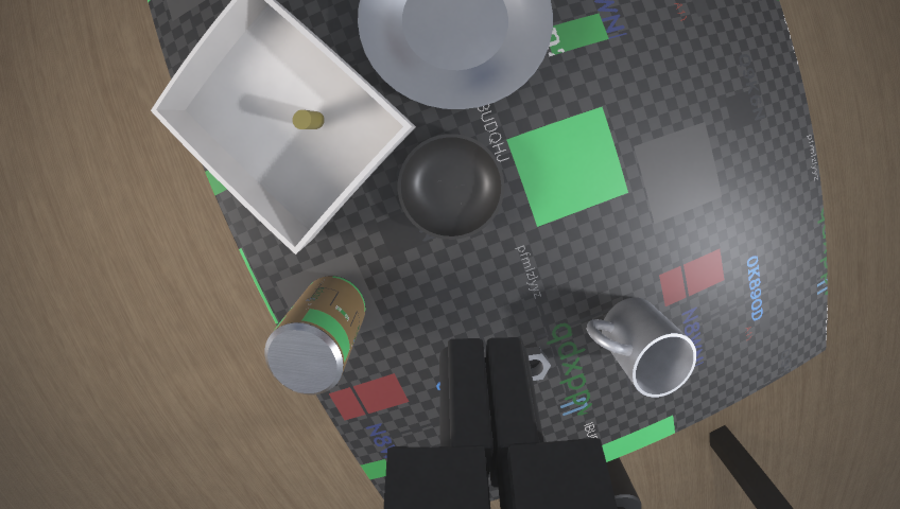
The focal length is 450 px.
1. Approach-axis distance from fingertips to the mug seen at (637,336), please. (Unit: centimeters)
18.5 cm
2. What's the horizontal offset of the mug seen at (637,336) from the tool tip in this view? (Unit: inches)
right: 6.7 in
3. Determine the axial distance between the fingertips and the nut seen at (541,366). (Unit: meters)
0.221 m
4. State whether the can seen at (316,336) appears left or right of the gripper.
left
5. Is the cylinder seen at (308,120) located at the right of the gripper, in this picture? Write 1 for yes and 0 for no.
0
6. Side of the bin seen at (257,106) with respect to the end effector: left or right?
left
